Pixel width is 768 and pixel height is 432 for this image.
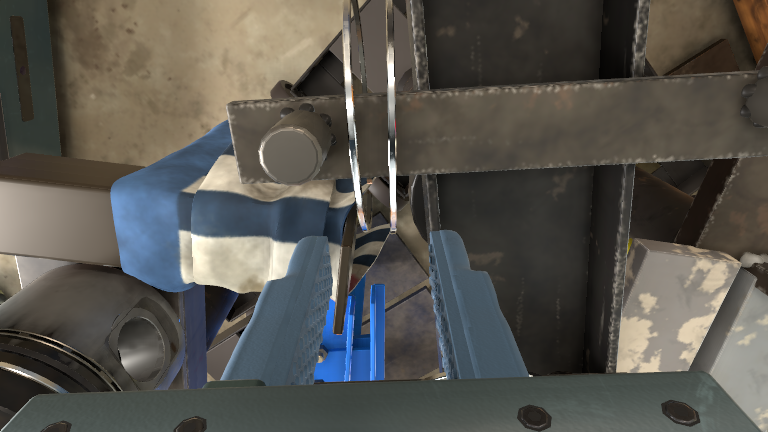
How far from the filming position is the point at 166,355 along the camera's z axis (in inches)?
12.28

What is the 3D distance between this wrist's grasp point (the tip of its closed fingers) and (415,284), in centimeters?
70.7

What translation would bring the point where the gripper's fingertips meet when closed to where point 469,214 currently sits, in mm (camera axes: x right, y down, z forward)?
(46, -16, 78)

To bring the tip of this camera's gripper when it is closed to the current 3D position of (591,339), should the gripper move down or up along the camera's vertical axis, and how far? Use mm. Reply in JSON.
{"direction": "down", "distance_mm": 55}

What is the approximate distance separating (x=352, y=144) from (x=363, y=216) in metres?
0.038

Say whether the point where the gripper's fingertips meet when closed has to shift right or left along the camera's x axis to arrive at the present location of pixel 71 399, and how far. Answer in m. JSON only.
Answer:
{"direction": "left", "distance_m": 0.050}

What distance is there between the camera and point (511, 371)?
0.093 m

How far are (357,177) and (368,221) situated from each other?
6.1 centimetres

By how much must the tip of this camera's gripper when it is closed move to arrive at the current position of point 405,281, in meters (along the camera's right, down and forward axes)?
(0.041, 0.107, 0.693)

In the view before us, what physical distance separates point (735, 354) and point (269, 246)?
0.302 metres

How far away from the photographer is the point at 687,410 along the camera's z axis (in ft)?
0.216

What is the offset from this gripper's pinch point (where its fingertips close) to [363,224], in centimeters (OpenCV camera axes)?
(-0.8, -1.1, 5.0)

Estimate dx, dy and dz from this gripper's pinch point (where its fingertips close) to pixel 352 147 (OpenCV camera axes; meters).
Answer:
(-0.011, -0.042, 0.017)

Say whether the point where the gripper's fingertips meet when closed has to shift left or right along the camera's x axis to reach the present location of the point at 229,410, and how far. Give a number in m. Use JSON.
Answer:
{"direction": "left", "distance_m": 0.022}

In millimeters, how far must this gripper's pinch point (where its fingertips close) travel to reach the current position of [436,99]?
67

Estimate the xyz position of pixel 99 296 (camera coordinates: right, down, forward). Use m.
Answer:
(-0.177, 0.050, 0.287)

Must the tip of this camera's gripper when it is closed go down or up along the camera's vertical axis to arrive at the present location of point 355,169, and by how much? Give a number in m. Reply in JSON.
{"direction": "up", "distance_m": 0.034}

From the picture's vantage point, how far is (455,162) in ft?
0.623

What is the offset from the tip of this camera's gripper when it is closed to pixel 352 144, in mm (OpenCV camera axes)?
(-11, -43, 17)

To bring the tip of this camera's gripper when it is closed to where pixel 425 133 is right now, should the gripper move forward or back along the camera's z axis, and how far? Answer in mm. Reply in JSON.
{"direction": "forward", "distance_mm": 22}
